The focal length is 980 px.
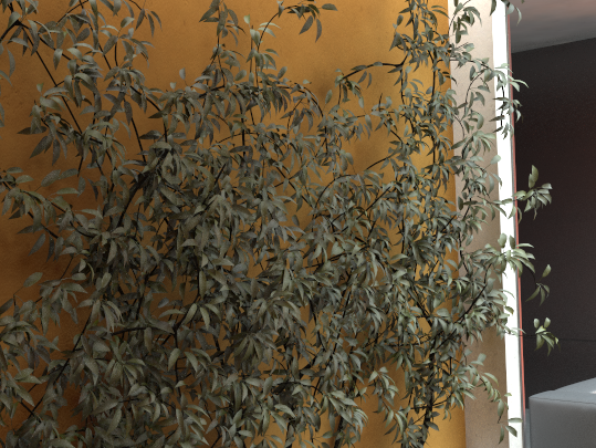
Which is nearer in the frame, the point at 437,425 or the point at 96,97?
the point at 96,97

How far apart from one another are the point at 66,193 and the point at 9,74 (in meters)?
0.39

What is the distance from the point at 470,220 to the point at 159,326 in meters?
1.93

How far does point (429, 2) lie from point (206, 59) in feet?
4.84

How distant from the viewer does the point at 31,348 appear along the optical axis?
2.87 m

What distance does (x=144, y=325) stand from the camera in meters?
3.18

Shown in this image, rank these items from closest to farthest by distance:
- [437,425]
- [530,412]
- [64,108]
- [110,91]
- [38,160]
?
[64,108] < [38,160] < [110,91] < [437,425] < [530,412]

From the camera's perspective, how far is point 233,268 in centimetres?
339

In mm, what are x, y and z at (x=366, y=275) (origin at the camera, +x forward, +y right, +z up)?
(3572, 250, -190)

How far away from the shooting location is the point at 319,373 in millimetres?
3662

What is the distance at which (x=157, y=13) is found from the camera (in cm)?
358

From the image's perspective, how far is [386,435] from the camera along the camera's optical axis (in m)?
4.40

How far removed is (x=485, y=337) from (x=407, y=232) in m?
0.86

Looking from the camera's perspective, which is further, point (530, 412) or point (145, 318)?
point (530, 412)

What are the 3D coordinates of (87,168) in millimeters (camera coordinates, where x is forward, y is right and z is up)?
(3343, -715, 188)

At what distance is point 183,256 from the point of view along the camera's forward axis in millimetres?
3210

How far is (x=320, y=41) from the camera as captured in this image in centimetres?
419

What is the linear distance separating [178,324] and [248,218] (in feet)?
1.66

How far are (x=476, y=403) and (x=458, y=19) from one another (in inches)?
72.3

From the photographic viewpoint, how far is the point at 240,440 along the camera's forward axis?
328 cm

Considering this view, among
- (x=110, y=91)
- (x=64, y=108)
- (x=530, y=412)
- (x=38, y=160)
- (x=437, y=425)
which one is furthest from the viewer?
(x=530, y=412)

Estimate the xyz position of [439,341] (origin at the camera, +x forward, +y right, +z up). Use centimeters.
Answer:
(465, 67, -56)

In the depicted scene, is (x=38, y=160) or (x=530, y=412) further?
(x=530, y=412)
